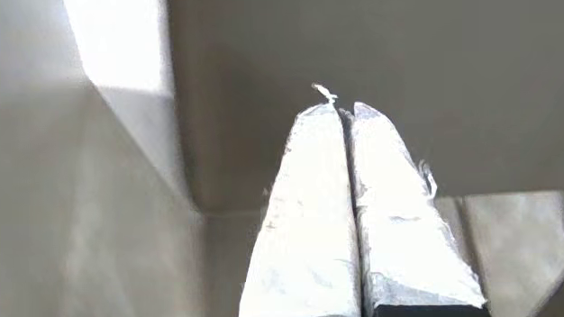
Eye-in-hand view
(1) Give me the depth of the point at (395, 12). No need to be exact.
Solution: Its depth is about 22 centimeters.
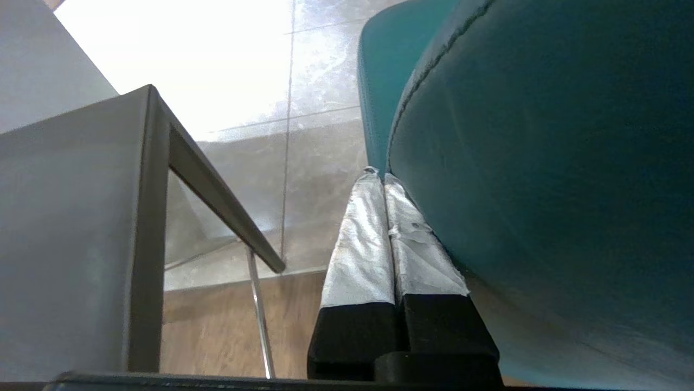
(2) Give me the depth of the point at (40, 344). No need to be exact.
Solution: Its depth is about 24 centimeters.
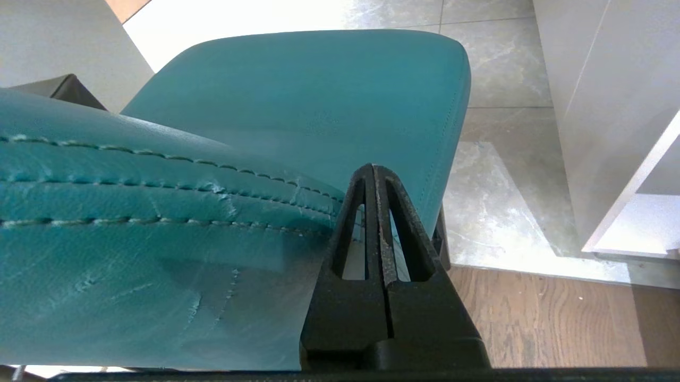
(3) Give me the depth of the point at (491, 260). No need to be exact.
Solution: Its depth is about 80 centimeters.
